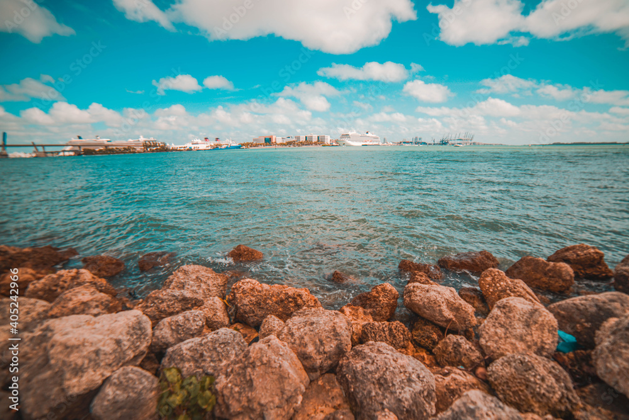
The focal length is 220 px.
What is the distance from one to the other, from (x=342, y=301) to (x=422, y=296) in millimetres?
2586

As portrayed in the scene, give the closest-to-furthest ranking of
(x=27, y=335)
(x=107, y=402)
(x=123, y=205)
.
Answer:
1. (x=107, y=402)
2. (x=27, y=335)
3. (x=123, y=205)

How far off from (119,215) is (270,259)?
46.3ft

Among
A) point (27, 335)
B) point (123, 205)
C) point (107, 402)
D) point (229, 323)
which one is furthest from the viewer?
point (123, 205)

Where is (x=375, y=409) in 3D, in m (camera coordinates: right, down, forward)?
(0.87, 2.86, 3.20)

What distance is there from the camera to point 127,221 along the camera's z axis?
15148 millimetres

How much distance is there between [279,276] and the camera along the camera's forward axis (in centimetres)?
877

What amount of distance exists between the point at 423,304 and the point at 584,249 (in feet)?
26.2

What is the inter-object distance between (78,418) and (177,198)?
22.1 metres

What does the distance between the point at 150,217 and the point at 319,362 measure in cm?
1696

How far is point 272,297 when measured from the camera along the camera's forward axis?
233 inches

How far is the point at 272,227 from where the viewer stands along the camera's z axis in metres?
13.7

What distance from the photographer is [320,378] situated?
393cm

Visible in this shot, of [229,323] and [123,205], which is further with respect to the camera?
[123,205]

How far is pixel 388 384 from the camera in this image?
339 centimetres

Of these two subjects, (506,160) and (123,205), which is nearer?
(123,205)

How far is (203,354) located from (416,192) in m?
22.1

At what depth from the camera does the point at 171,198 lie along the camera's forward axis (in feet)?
72.8

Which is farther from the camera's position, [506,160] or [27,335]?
[506,160]

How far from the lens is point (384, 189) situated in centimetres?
2317

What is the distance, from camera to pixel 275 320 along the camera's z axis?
482cm

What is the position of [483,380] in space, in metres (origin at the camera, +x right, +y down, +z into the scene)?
(3.03, 3.06, 4.00)

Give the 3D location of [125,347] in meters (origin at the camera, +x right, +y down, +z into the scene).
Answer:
(-3.01, 2.19, 3.54)
